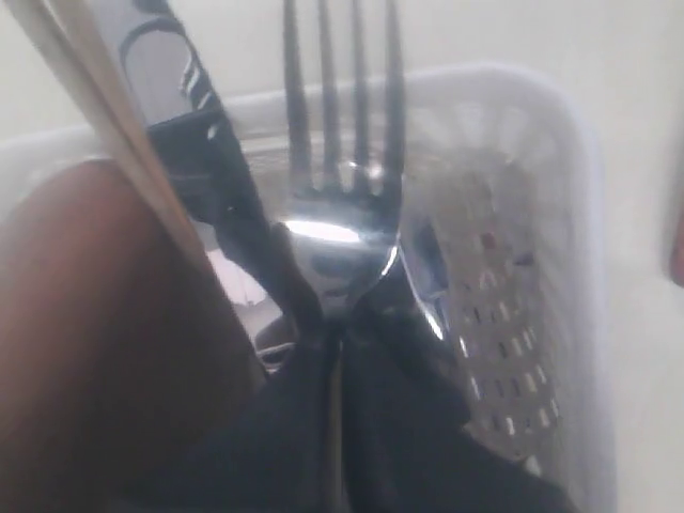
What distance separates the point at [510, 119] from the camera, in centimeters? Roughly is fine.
Roughly 18 centimeters from the viewpoint.
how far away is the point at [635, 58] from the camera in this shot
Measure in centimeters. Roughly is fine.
Somewhere near 17 centimeters.
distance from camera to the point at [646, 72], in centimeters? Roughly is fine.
Approximately 17 centimeters.
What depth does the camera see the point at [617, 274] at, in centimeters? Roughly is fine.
Approximately 18 centimeters.
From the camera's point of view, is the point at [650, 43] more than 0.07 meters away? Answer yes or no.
yes
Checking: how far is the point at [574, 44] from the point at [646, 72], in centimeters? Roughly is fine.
Around 2 centimeters, point to point.
